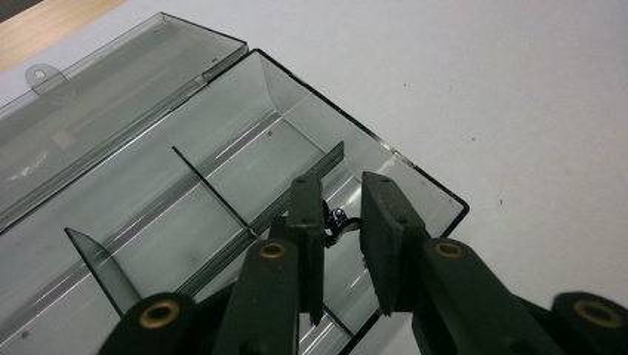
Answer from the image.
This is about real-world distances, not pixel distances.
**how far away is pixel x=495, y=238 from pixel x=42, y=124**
0.271 metres or so.

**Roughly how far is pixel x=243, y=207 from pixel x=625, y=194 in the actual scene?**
About 0.200 metres.

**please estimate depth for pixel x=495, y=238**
I'd estimate 0.158 metres.

